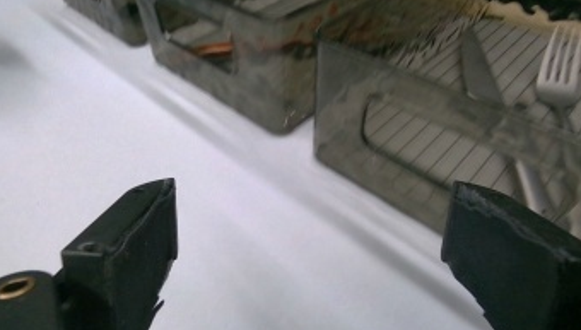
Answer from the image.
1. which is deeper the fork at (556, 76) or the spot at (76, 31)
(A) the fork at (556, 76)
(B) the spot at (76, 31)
(B)
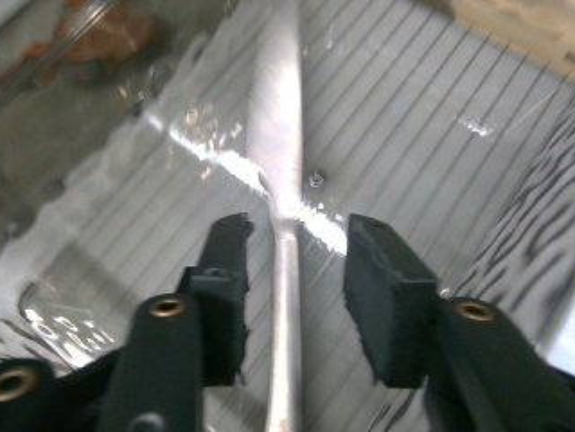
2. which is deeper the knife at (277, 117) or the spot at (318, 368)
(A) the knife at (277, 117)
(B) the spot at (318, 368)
(A)
